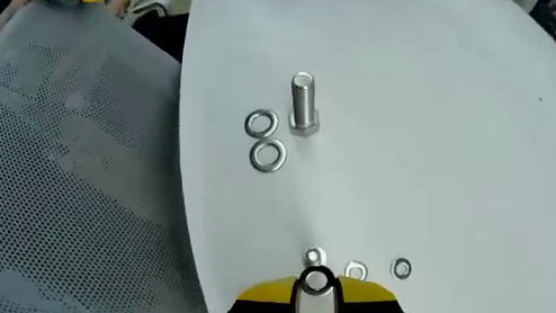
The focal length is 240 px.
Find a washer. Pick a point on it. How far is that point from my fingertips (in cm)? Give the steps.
Where the fingertips would meet: at (327, 271), depth ~ 12.8 cm
Washer: at (266, 114), depth ~ 25.2 cm
Ahead = object depth - fingertip depth = 25.2 - 12.8 = 12.4 cm
Right of the fingertips ~ -5.6 cm
Down from the fingertips ~ -12.1 cm
Total distance = sqrt(ahead**2 + right**2 + down**2) = sqrt(12.4**2 + (-5.6)**2 + (-12.1)**2) = 18.2 cm
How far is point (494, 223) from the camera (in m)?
0.20
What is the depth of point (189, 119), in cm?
25.4
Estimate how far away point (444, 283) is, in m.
0.18
